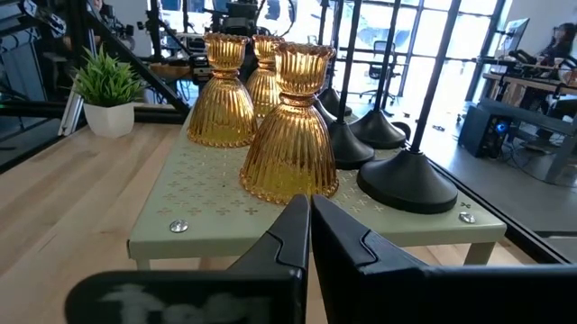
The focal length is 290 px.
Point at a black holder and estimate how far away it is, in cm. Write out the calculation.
Position in the image: (373, 130)
Edges: (362, 117), (392, 148)
Span in the image = sqrt((392 - 362)**2 + (148 - 117)**2) = 43 px
Actual span ~ 4.5 cm
Distance from the camera = focal length * actual span / span in the image = 290 * 4.5 / 43 = 30.3 cm
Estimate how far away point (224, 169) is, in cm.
21.8
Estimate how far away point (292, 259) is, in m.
0.061
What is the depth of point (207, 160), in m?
0.230
